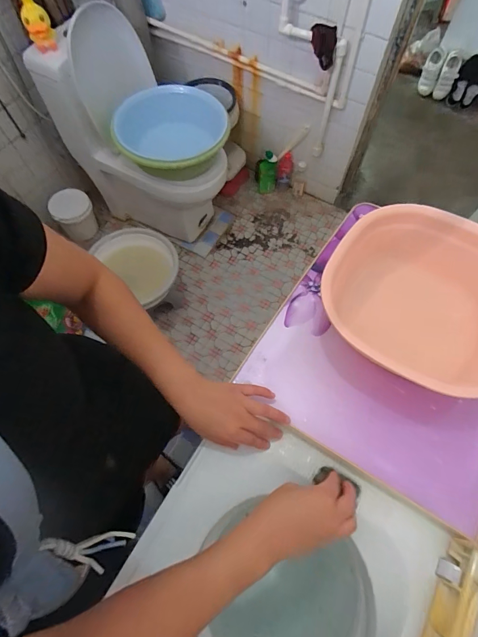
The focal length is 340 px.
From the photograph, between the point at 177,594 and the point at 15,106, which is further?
the point at 15,106

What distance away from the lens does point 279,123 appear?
1570mm

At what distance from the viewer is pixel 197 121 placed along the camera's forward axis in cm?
142.8

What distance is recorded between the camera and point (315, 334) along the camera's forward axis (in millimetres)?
543

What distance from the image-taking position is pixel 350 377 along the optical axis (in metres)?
0.514

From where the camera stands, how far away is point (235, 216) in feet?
5.855

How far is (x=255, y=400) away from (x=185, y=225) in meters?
1.412

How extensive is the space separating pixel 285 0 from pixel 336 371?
4.353 feet

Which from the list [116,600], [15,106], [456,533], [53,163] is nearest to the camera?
[116,600]

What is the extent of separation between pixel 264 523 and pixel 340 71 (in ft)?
4.914

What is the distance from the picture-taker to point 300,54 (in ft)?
4.162

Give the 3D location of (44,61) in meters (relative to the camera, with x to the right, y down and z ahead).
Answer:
(-0.652, -0.863, 1.144)

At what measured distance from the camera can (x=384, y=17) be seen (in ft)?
3.515

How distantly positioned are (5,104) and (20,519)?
1.633 m

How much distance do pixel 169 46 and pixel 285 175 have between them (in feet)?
2.596

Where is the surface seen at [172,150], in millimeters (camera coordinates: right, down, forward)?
(-298, -755, 1523)

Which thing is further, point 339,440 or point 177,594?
point 339,440

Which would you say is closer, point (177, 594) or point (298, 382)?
point (177, 594)

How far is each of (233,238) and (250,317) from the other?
1.481 ft

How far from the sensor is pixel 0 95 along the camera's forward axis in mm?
1314

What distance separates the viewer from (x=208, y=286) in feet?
5.293

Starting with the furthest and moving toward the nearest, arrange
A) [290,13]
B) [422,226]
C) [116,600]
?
[290,13], [422,226], [116,600]

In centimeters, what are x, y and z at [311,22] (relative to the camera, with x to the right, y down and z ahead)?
(25.8, -105.1, 118.9)
